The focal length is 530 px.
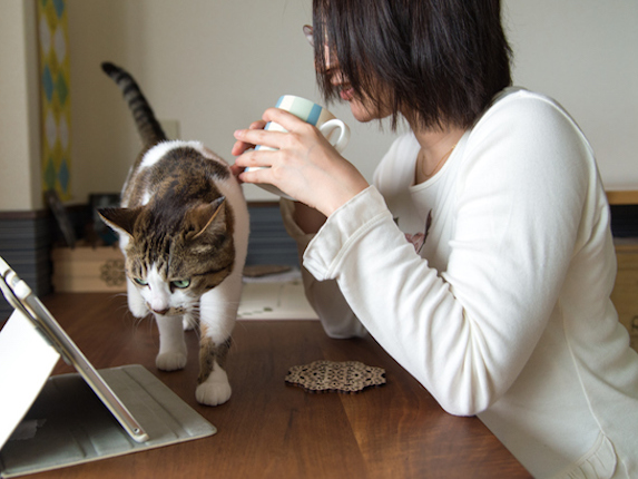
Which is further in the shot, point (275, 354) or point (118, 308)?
point (118, 308)

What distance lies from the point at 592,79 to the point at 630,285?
2.39 ft

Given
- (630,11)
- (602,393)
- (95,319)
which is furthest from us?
(630,11)

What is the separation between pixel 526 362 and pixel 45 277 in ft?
4.04

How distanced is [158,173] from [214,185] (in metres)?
0.10

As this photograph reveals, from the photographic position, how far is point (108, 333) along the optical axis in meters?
1.00

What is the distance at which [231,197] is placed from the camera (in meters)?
0.83

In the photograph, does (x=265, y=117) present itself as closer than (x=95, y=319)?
Yes

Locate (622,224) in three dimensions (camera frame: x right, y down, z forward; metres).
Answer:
(1.03, -0.05, 1.83)

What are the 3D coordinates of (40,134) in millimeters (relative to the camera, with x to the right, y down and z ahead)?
(-742, -281, 1380)

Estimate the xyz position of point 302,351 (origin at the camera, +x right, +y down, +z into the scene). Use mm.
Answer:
(-30, 196, 924)

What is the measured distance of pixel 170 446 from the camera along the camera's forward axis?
21.7 inches

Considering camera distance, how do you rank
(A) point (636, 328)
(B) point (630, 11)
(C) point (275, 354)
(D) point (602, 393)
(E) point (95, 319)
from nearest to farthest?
(D) point (602, 393), (C) point (275, 354), (E) point (95, 319), (A) point (636, 328), (B) point (630, 11)

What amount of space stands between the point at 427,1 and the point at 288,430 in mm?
569

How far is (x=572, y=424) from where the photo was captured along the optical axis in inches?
27.5

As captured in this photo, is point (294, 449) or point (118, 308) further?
point (118, 308)

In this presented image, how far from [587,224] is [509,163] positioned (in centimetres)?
13

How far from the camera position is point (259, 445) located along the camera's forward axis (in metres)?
0.56

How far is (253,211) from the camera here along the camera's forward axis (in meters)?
1.74

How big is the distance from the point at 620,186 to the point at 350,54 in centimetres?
133

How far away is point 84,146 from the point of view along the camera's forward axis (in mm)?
1679

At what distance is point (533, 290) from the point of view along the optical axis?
0.62 metres

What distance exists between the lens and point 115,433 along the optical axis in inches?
22.2
